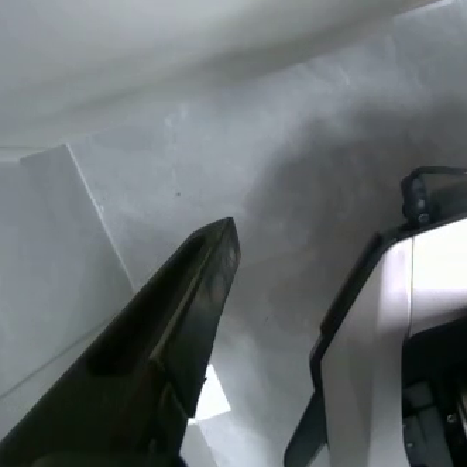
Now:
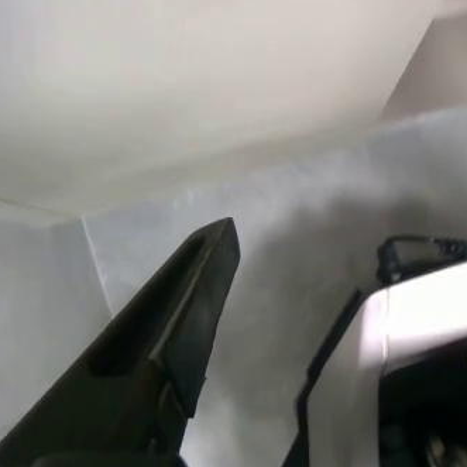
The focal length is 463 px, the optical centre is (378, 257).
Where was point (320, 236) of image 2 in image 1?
[340, 154]
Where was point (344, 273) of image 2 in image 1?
[370, 196]
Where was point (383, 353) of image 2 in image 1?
[407, 310]
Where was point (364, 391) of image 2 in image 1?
[386, 351]
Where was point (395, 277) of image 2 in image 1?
[422, 219]
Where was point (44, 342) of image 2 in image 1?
[26, 298]
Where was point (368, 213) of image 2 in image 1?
[397, 124]
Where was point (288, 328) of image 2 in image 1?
[308, 259]
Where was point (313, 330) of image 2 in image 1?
[337, 261]
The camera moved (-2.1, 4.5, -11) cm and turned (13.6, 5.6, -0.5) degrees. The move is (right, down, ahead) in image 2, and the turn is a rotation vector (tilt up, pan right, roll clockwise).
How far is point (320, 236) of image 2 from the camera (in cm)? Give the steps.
In image 1: (340, 154)
Lens distortion: small
Corrected for the turn = (340, 154) rotated by (-13.6, -5.6, 0.5) degrees = (296, 265)
Parallax in y = 265 - 236 = 29 px
Pixels from centre = 265 - 257 = 8 px
Depth = (focal length × move down - pixels from centre × move ahead) / parallax = (463 × 4.5 - 8 × (-11)) / 29 = (2083.5 - (-88)) / 29 = 2171.5 / 29 = 74.9 cm
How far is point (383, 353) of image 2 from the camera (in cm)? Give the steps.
In image 1: (407, 310)
Lens distortion: small
Corrected for the turn = (407, 310) rotated by (-13.6, -5.6, 0.5) degrees = (361, 427)
Parallax in y = 427 - 353 = 74 px
Pixels from centre = 427 - 257 = 170 px
Depth = (focal length × move down - pixels from centre × move ahead) / parallax = (463 × 4.5 - 170 × (-11)) / 74 = (2083.5 - (-1870)) / 74 = 3953.5 / 74 = 53.4 cm
